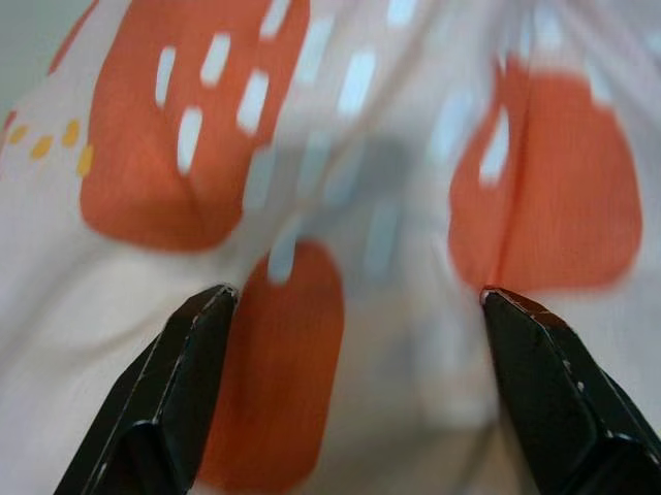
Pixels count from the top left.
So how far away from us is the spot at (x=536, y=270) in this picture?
Its depth is about 10.6 centimeters.
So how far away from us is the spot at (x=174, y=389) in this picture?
Its depth is about 7.2 centimeters.
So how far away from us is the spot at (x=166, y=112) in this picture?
Its depth is about 13.1 centimeters.
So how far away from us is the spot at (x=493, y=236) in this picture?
Its depth is about 10.6 centimeters.
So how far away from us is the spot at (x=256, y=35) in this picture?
Its depth is about 12.5 centimeters.
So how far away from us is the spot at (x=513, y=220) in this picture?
Its depth is about 10.6 centimeters.
